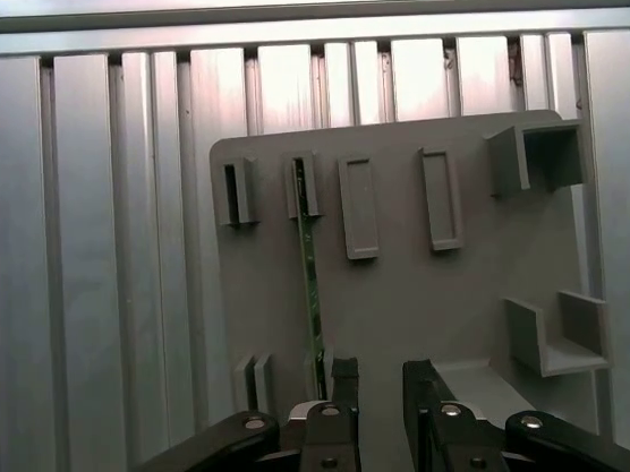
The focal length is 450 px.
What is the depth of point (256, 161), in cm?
25.6
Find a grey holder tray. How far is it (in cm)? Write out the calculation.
Pixel: (426, 245)
Opposite edges: (225, 312), (578, 280)
Apparent span = √((578 - 225)² + (312 - 280)²) = 354 px
Physical span ≈ 20.4 cm
Depth = focal length · physical span / apparent span = 450 · 20.4 / 354 = 25.9 cm
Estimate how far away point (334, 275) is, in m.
0.255
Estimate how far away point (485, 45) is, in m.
0.270
